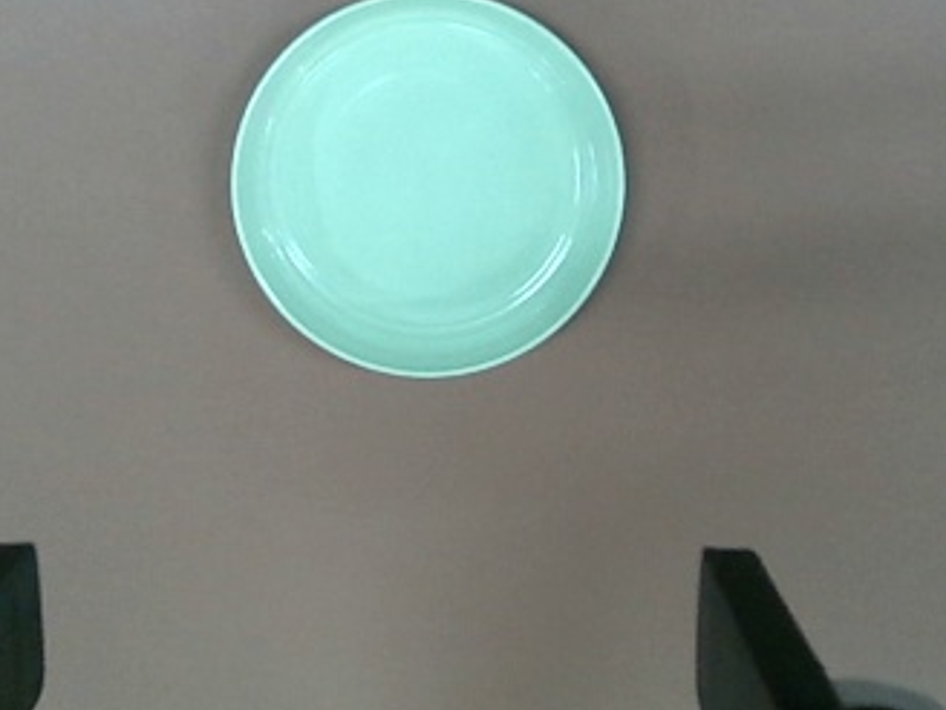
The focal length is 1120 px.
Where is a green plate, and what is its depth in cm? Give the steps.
Location: (425, 163)
Edge pixels: (291, 320), (564, 46)
Size in pixels = √((564 - 291)² + (320 - 46)²) = 387 px
Real size ≈ 20.0 cm
Depth = focal length × real size / size in pixels = 1120 × 20.0 / 387 = 57.9 cm
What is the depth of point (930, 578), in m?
0.637
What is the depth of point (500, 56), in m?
0.577
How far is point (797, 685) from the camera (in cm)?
11.5
